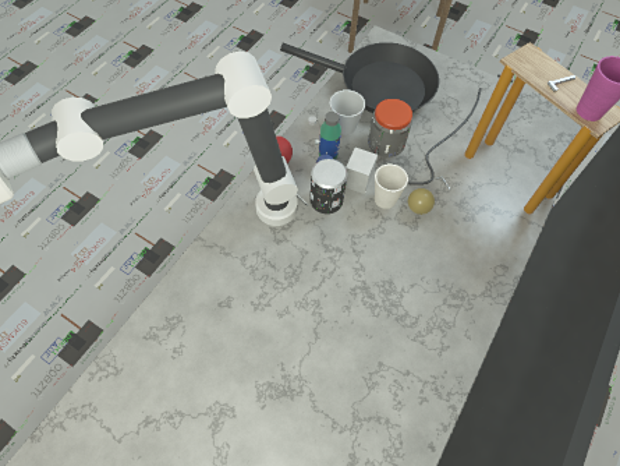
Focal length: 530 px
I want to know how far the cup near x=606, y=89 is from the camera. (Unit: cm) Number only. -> 86.0
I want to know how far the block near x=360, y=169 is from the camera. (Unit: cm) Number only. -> 112.7
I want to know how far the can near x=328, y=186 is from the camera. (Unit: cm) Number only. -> 106.2
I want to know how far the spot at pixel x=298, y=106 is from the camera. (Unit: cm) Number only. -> 233.4
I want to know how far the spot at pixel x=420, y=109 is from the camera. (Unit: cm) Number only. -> 130.9
